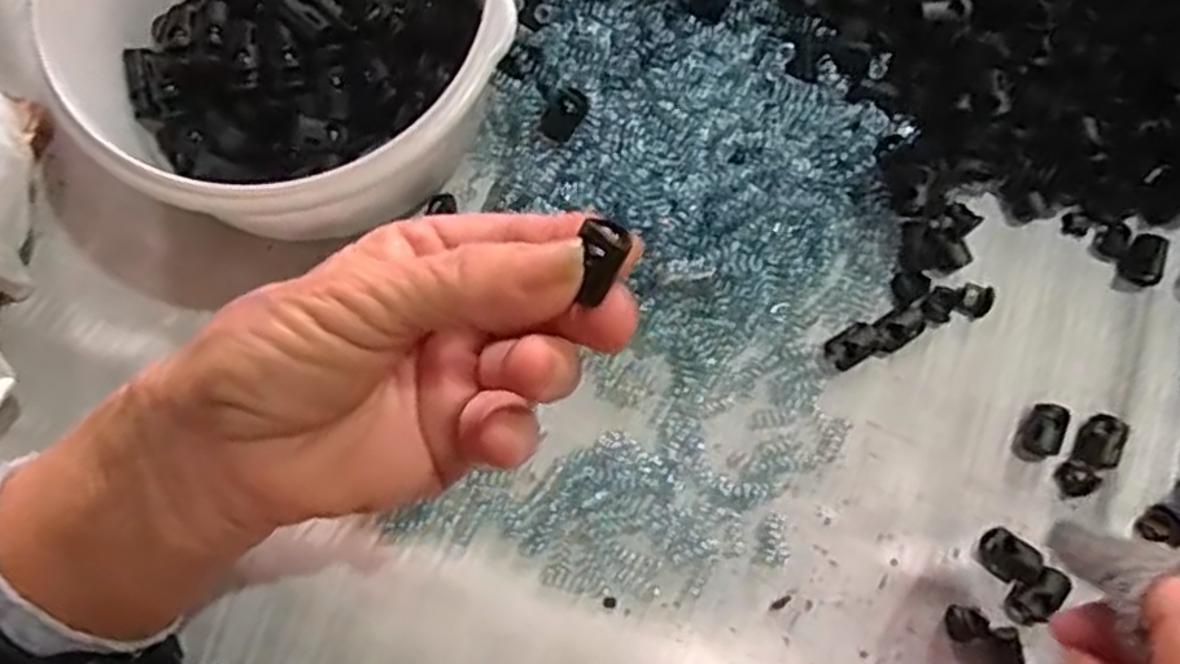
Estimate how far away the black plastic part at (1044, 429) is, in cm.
32.2
